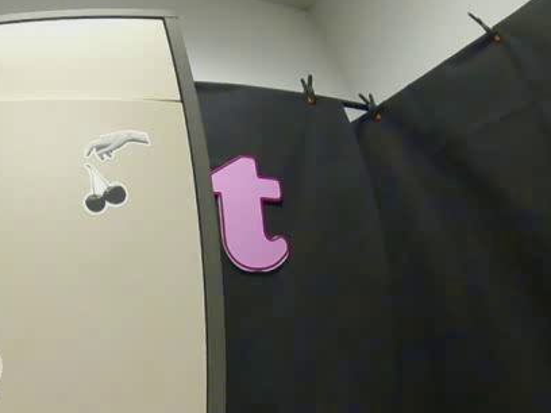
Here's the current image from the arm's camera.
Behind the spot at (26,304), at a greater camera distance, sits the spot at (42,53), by 15.1 centimeters.
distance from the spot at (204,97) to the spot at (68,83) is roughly 70.9 centimeters
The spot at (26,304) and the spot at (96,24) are 39.2 centimeters apart.
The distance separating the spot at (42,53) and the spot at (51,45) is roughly 2.0 centimeters.
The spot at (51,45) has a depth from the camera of 41.8 centimeters.
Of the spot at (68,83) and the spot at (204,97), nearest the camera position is the spot at (68,83).
